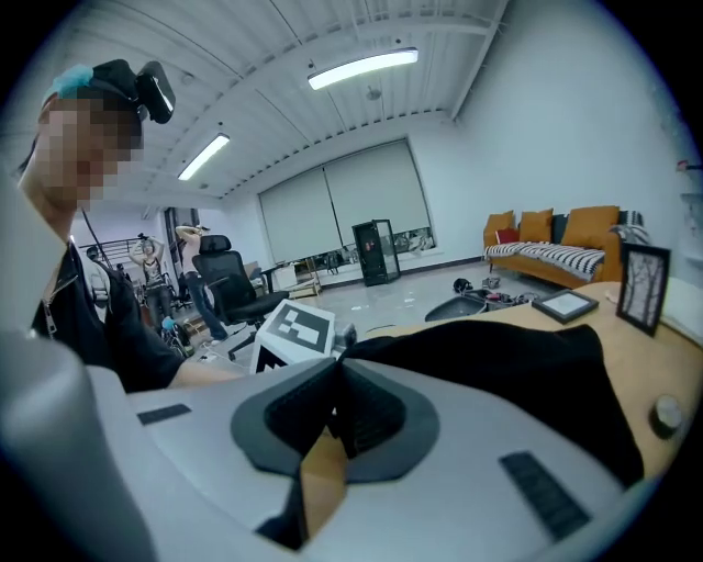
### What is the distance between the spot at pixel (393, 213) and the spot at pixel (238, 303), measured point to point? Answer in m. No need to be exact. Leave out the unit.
2.7

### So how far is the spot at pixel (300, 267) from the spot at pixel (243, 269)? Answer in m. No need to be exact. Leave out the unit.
1.8

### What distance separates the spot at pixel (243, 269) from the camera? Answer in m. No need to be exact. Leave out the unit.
1.5

